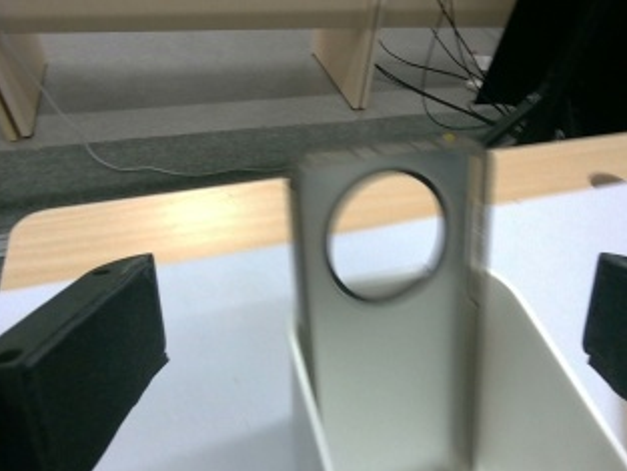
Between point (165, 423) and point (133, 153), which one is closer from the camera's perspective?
point (165, 423)

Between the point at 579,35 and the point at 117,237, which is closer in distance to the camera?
the point at 117,237

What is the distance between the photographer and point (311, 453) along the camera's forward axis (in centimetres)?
14.3

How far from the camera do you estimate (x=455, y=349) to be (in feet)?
0.611

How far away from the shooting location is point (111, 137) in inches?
60.64

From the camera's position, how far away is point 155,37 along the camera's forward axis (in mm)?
2119

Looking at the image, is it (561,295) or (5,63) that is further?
(5,63)

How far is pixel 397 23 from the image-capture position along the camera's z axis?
1522mm

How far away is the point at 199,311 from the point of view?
27.5 cm

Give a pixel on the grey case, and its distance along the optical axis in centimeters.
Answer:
(385, 327), 17.2 centimeters

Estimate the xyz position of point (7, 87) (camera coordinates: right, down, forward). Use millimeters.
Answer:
(-937, -455, 1380)

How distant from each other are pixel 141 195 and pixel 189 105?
52.6 cm

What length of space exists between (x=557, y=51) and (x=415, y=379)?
143.6cm

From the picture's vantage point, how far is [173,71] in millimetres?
1897

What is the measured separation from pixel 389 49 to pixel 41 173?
5.149 ft

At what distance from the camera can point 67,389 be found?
64mm

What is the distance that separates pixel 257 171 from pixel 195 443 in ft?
4.217

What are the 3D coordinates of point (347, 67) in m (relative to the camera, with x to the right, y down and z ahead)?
(0.137, -0.669, 1.725)
